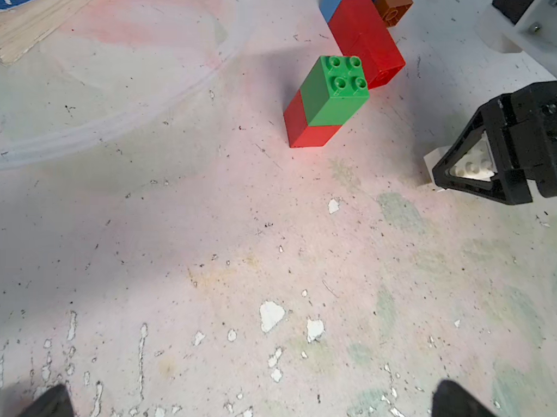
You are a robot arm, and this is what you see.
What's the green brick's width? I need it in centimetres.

5 cm

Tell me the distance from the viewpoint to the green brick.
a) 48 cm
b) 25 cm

b)

